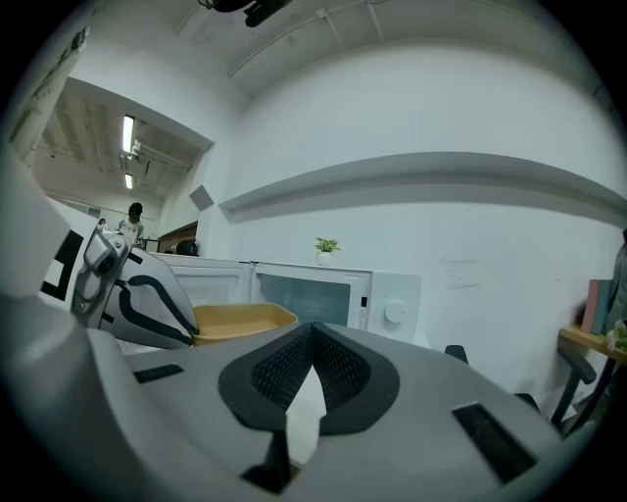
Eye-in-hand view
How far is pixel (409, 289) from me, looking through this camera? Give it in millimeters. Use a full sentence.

The camera is separated from pixel (409, 289) by 244 mm.

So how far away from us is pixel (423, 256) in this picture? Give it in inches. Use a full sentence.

Measured from the camera, pixel (423, 256) is 21.7 in away.

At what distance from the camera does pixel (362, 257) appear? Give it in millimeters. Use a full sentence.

The estimated depth of pixel (362, 257) from the camera is 687 mm.

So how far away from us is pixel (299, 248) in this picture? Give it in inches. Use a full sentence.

The z-distance from the camera to pixel (299, 248) is 34.4 in.

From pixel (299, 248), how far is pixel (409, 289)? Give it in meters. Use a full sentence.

The straight-line distance between pixel (299, 248) and pixel (409, 289) is 0.687 m.

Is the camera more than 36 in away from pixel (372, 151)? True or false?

false

